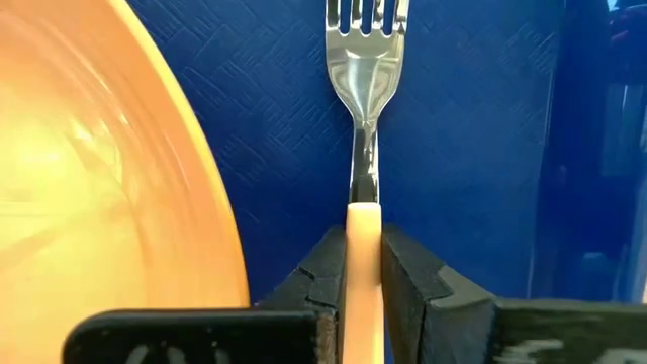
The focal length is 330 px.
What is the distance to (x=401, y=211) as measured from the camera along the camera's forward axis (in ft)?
0.368

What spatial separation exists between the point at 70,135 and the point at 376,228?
94 millimetres

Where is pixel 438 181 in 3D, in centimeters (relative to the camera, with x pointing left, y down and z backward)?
(-3.8, -0.1, -11.3)

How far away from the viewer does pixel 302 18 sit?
0.100 m

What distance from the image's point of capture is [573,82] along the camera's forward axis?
101 millimetres

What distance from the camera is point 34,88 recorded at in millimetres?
91

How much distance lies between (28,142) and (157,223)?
0.045 m

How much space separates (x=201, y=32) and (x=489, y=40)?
9.1cm

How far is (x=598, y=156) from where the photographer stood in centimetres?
9.8

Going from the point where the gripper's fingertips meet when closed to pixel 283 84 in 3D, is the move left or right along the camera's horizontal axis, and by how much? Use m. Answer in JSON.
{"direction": "left", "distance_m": 0.025}

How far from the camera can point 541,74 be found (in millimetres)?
106

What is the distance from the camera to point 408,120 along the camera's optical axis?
0.108 meters

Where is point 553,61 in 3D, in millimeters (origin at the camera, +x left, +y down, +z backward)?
(-72, -39, -105)

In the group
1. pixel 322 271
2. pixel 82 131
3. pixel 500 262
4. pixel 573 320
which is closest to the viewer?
pixel 573 320

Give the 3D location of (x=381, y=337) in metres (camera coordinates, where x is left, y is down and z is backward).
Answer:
(-0.017, 0.049, -0.105)

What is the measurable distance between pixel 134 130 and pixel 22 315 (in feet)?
0.247

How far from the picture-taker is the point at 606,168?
0.097 metres

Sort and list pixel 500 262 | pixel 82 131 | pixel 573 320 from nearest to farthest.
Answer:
pixel 573 320, pixel 82 131, pixel 500 262

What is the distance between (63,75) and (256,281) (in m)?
0.083

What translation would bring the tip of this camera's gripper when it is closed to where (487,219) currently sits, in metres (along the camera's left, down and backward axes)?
(-0.046, -0.005, -0.008)

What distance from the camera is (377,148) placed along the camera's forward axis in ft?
0.343

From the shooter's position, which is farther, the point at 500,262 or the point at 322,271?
the point at 500,262

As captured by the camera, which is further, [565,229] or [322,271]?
[565,229]

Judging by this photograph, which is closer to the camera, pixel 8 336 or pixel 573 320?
pixel 573 320

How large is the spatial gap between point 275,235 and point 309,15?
71 mm

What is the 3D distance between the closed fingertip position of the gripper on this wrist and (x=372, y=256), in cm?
1.0

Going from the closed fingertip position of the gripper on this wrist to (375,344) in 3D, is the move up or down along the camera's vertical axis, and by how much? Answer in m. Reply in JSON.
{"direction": "down", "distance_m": 0.033}
